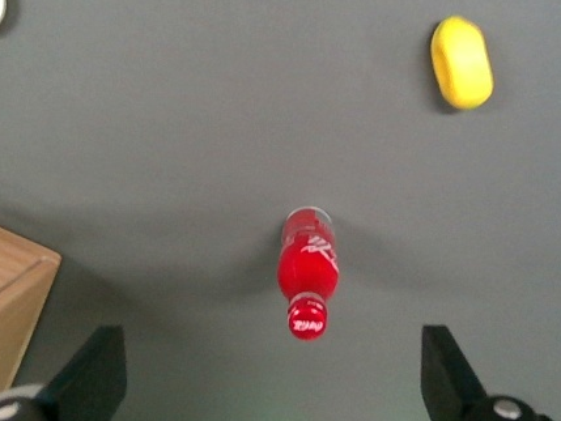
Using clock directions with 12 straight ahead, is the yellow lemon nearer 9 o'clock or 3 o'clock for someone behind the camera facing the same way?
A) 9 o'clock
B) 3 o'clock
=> B) 3 o'clock
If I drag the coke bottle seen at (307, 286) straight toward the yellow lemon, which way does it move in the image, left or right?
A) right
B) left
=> A) right
